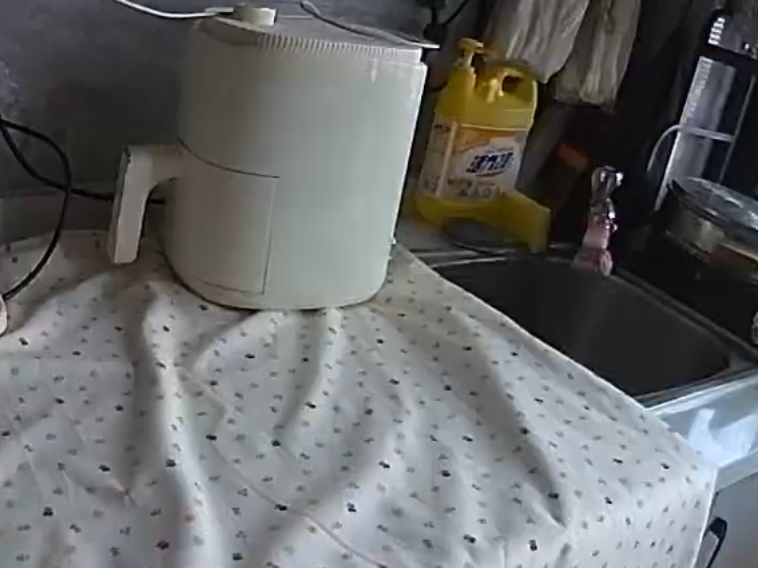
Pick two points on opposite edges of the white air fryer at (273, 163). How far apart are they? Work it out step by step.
True span ≈ 21.0 cm
Opposite edges: (177, 142), (402, 192)
Span in the image = √((402 - 177)² + (192 - 142)²) = 230 px
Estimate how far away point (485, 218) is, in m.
1.072
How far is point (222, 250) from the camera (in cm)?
69.9
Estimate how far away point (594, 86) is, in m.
1.043
